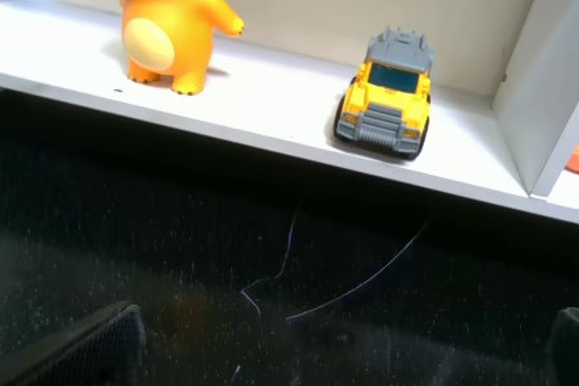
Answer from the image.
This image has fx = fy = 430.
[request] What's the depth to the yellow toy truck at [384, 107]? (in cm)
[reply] roughly 27.1 centimeters
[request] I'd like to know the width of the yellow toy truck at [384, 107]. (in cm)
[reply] roughly 5.2 centimeters
